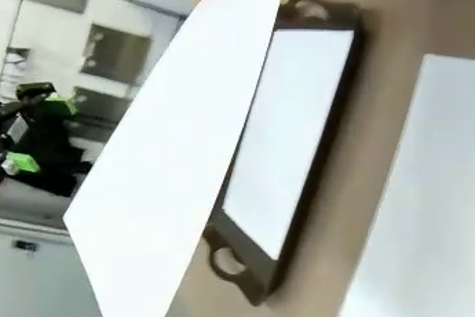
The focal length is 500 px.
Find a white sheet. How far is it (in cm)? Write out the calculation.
Location: (303, 69)
Edges: (250, 239), (315, 31)
Span in the image = √((315 - 250)² + (239 - 31)²) = 218 px
Real span ≈ 30.1 cm
Distance = focal length · real span / span in the image = 500 · 30.1 / 218 = 69.0 cm
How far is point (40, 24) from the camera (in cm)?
359.0
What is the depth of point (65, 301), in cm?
436.0
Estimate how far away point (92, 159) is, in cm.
391.7
